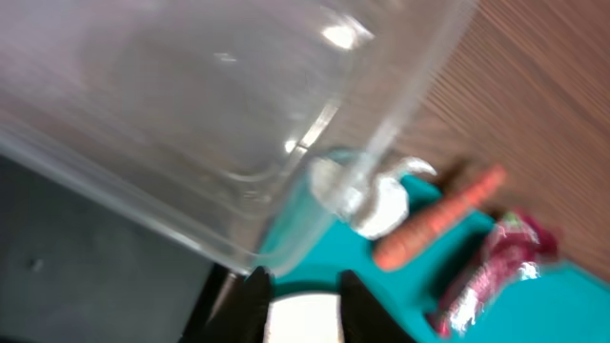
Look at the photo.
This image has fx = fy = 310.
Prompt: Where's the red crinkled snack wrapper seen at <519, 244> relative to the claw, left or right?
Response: Right.

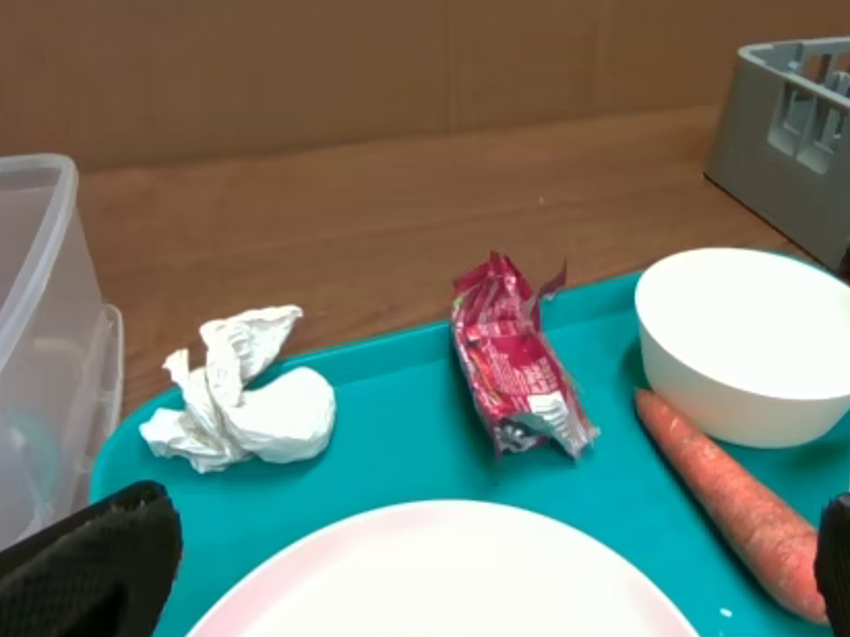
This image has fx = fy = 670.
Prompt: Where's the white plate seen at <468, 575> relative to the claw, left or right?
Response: Left.

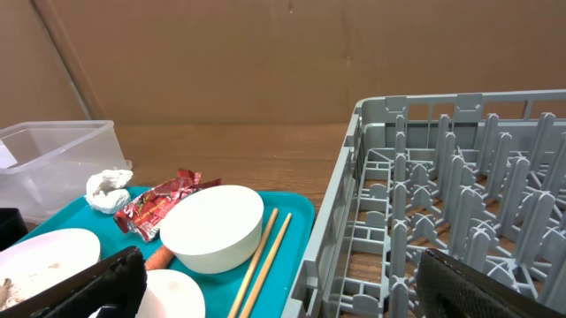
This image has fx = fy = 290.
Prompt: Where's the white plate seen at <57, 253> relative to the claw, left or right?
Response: Left.

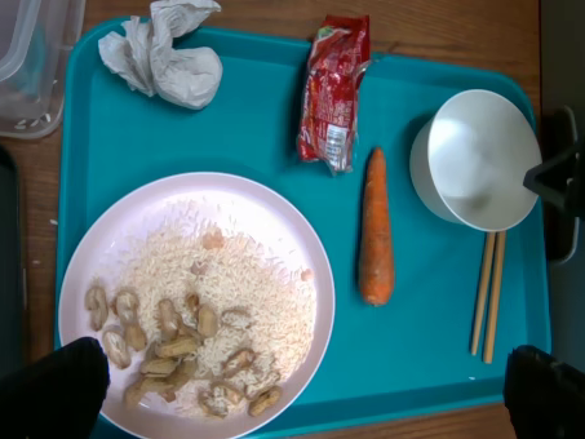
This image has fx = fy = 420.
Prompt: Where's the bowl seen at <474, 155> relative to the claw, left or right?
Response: Right.

